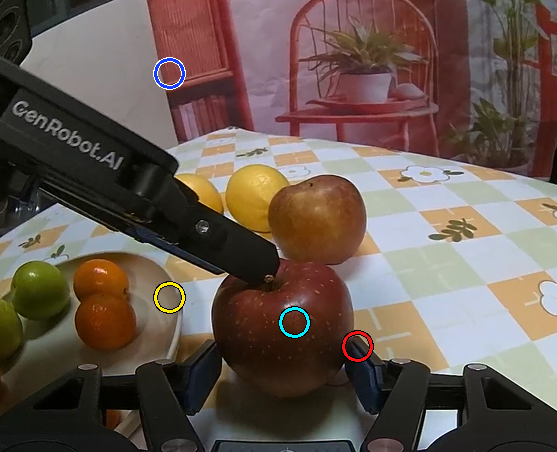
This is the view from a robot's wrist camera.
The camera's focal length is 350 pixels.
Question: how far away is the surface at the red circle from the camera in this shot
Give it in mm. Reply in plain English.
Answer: The surface at the red circle sits about 117 mm away.

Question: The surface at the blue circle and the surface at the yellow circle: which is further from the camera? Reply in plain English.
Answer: That would be the surface at the blue circle.

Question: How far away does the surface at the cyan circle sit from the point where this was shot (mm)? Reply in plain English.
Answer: About 112 mm from the camera.

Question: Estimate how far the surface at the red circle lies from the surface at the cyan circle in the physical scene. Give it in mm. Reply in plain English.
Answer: Best guess: 26 mm.

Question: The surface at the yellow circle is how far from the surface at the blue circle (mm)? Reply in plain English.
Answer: About 798 mm apart.

